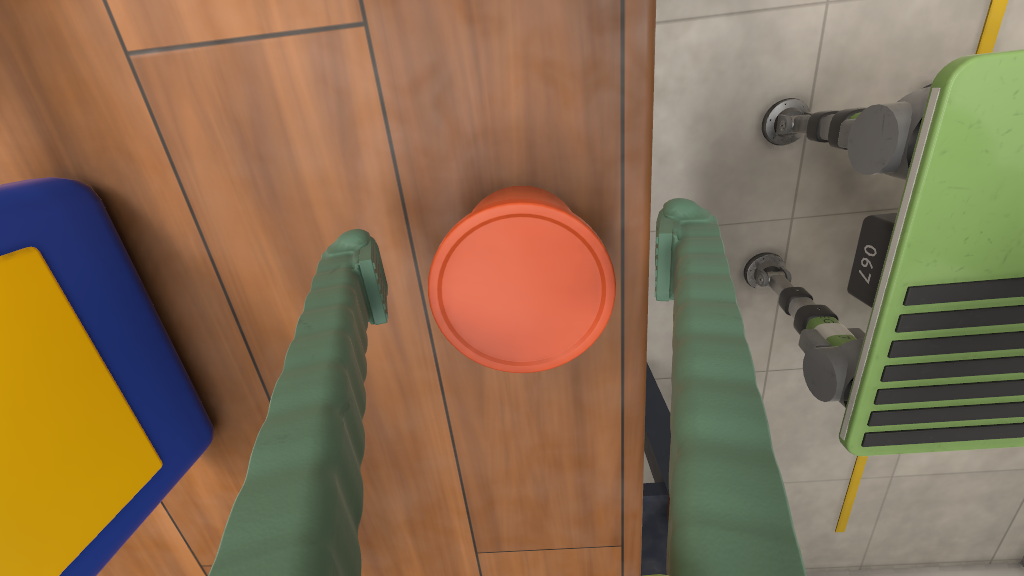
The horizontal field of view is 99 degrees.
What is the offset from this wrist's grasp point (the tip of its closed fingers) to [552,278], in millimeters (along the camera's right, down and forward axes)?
(17, 15, -16)

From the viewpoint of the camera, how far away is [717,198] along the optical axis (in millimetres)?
1055

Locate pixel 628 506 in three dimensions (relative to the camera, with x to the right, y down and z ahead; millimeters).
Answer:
(104, 196, 394)

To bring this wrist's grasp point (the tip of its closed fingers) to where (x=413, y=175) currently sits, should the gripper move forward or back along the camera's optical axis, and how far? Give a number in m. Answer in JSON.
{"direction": "forward", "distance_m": 0.043}

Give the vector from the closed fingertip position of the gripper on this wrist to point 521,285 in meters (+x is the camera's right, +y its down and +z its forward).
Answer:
(0.002, 0.019, -0.014)

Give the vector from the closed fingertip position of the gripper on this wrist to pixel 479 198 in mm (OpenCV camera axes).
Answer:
(-23, -37, 48)

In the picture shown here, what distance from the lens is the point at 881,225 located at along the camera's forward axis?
66.2 cm

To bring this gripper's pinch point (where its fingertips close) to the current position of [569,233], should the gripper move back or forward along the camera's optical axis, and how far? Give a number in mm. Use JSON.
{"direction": "back", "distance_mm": 25}

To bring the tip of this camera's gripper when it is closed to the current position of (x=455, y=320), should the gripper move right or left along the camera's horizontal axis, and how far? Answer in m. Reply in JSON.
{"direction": "left", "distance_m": 0.032}

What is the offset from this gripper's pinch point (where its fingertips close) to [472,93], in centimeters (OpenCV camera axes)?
(-2.6, -9.3, 2.2)

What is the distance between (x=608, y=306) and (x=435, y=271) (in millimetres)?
88

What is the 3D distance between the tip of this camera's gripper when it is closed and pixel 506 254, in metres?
0.021

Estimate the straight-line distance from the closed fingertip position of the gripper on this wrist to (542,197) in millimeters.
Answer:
35

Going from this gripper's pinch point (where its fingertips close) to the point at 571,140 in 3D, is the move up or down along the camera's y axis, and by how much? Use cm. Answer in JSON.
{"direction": "up", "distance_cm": 6.9}

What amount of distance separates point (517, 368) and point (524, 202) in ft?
0.297

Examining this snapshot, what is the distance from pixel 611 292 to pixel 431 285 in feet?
0.293

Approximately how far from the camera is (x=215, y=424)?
36.4 cm

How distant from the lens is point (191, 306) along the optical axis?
0.318m

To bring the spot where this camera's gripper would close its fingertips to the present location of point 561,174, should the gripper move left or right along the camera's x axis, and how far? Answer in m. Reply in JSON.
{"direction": "right", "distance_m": 0.028}

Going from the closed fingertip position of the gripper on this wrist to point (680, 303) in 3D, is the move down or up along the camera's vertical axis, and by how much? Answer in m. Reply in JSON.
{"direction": "down", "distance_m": 0.025}
